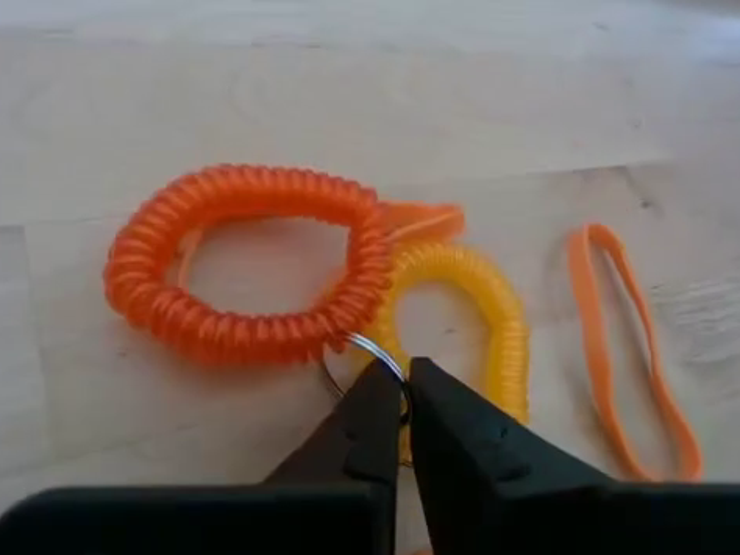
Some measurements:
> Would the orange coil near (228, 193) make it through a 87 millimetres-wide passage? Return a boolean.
true
